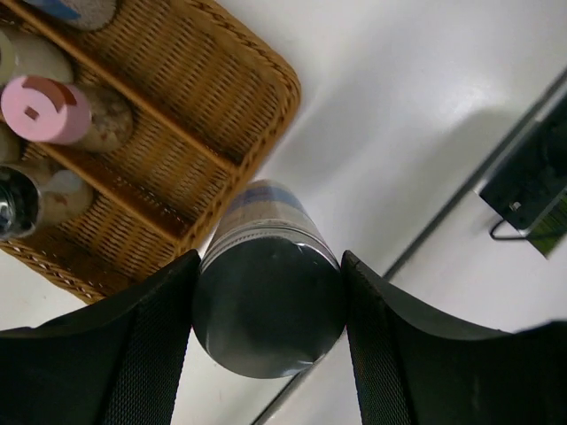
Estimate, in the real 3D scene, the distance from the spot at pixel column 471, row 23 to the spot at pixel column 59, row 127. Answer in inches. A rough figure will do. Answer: approx 16 in
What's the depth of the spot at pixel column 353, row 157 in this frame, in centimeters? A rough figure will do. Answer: Maybe 38 cm.
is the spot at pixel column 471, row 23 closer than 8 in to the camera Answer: No.
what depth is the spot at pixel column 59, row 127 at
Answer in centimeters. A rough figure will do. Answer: That's 25 cm.
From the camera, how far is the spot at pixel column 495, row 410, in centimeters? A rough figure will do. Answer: 5 cm, roughly.
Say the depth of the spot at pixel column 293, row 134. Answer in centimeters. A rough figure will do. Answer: 37 cm.
